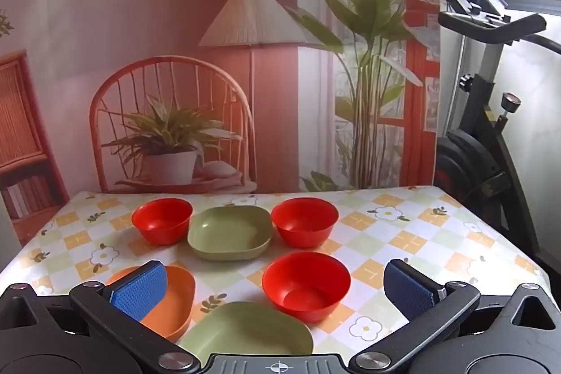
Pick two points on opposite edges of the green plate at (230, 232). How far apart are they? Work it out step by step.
Physical span: about 15.5 cm
Edge pixels: (188, 233), (273, 233)
Span in pixels = 273 - 188 = 85 px
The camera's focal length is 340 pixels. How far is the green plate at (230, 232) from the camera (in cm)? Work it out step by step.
Depth = focal length * physical span / span in pixels = 340 * 15.5 / 85 = 62.0 cm
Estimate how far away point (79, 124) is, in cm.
74.1
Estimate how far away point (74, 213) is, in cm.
71.5
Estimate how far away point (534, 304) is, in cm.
6.8
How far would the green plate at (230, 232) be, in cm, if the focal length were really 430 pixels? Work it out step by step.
Depth = focal length * physical span / span in pixels = 430 * 15.5 / 85 = 78.4 cm
